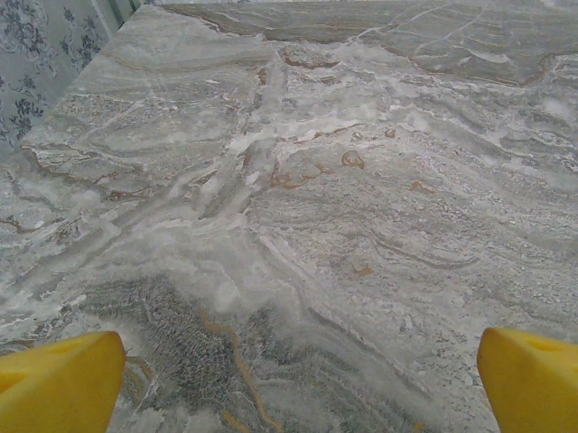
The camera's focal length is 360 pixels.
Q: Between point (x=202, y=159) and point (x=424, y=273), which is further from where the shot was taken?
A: Point (x=202, y=159)
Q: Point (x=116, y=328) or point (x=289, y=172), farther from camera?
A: Point (x=289, y=172)
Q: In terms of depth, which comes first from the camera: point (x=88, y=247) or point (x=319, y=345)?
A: Point (x=319, y=345)
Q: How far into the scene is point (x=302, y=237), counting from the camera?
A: 18.3 cm
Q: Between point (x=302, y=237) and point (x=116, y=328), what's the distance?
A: 9.7 cm
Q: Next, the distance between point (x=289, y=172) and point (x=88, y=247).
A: 11.8 cm
